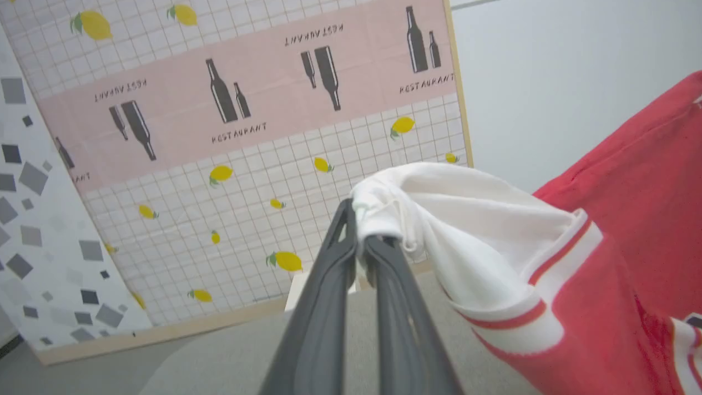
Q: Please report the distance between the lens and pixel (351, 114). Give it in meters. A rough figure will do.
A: About 0.82 m from the camera.
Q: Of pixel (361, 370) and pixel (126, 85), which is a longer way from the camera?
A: Pixel (126, 85).
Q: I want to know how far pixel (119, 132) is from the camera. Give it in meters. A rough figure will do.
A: I'd say 0.78 m.
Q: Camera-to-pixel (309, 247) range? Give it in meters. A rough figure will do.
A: I'd estimate 0.94 m.
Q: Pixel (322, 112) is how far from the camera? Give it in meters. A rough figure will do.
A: Somewhere near 0.81 m.
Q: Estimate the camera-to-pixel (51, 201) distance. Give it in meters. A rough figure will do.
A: It's roughly 0.82 m from the lens.
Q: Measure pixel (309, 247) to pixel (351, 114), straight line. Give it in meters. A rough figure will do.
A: Somewhere around 0.47 m.
